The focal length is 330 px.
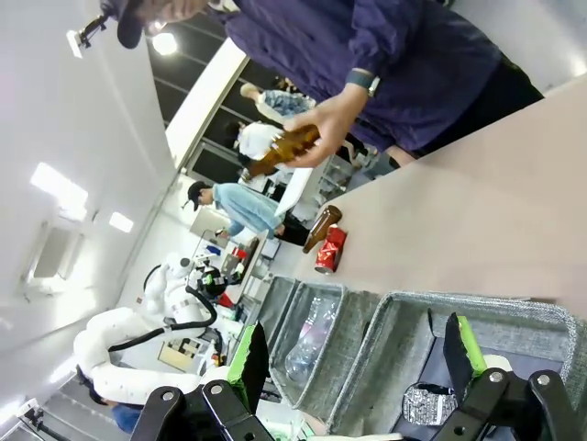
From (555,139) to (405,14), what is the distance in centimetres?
29.5

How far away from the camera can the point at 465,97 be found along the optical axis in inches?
20.63

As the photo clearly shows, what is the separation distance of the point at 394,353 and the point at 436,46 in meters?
0.51

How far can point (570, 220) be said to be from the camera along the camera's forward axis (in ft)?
0.84

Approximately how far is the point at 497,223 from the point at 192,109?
6362 mm

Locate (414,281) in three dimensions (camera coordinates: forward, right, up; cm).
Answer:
(50.0, 19.8, -8.0)

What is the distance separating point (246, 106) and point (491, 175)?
6162mm

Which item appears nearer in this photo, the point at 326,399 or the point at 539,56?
the point at 326,399

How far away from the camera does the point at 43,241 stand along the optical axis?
2364mm

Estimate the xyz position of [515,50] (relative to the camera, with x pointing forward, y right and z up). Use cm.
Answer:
(149.3, 139.0, 110.3)

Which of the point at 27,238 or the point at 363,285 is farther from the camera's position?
the point at 27,238

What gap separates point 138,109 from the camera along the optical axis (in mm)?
3246

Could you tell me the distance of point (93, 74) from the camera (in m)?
2.09

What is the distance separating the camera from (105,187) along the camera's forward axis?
3.27 m

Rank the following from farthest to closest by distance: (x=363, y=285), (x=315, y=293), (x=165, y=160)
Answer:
(x=165, y=160) > (x=315, y=293) > (x=363, y=285)

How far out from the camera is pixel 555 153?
30.2 centimetres

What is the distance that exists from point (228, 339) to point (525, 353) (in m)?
2.50

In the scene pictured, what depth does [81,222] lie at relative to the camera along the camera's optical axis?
299.9 cm

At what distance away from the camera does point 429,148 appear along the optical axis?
2.223 ft

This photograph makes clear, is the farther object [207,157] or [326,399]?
[207,157]

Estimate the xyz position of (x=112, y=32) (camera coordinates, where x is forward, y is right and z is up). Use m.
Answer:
(2.015, -1.364, 1.528)

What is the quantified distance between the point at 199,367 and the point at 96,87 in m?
2.70

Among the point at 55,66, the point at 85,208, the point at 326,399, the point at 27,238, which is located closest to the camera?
the point at 326,399
